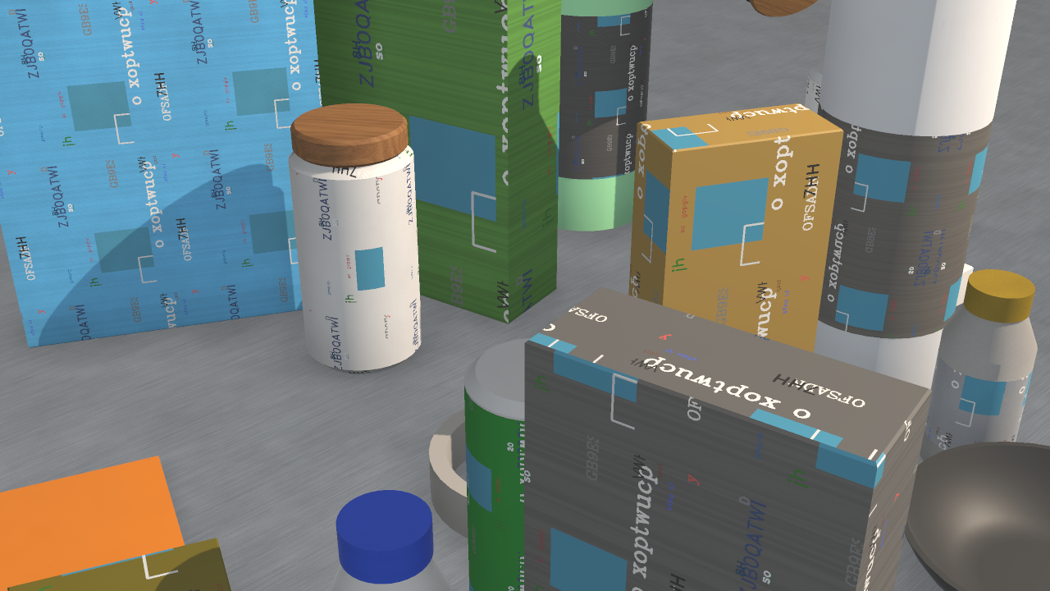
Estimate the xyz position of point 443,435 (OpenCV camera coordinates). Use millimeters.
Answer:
(-40, 69, 584)

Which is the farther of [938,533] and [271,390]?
[271,390]

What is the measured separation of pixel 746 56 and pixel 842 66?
0.652m

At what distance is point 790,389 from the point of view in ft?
1.000

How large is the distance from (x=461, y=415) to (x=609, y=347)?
28.5cm

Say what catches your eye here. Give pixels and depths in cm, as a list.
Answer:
- jar (356,235): 63.2 cm

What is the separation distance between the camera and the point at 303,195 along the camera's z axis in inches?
24.81

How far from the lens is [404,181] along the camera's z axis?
0.637m

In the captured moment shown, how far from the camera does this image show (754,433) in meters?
0.294

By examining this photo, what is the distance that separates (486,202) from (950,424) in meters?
0.286

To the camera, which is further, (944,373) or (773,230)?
(944,373)

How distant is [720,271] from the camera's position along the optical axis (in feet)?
1.773

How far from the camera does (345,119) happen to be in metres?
0.639

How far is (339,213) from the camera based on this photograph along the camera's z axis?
62.5 centimetres

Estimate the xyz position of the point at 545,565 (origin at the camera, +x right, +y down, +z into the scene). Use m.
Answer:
(0.006, 0.082, 0.359)

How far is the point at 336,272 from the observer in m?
0.643

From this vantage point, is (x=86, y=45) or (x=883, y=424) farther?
(x=86, y=45)

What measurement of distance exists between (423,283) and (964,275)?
0.340m
